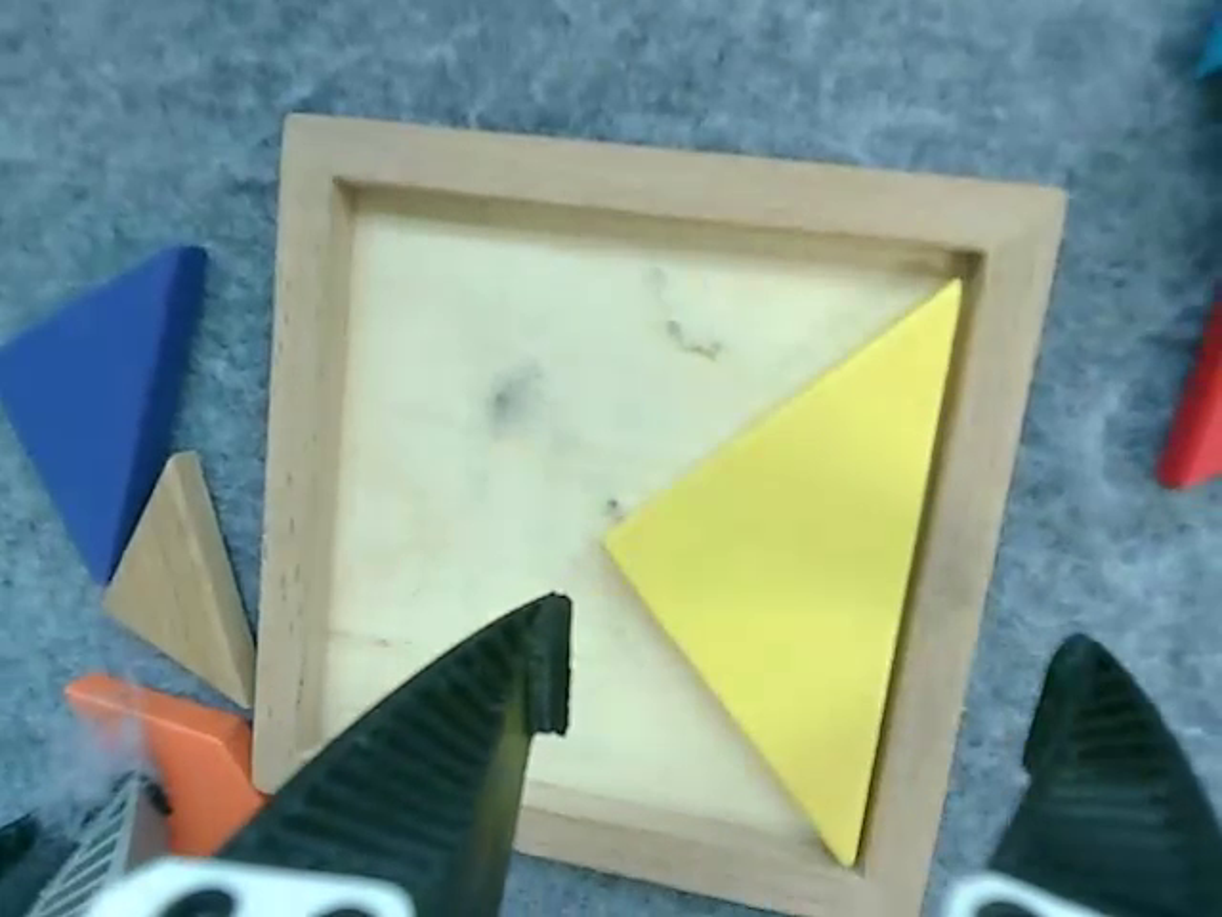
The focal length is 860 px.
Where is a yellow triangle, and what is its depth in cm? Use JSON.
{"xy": [812, 554], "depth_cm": 13.5}
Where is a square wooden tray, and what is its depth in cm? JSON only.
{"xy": [310, 440], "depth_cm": 14.7}
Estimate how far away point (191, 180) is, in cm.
15.3
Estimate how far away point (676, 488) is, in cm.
13.6
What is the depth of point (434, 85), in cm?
14.3
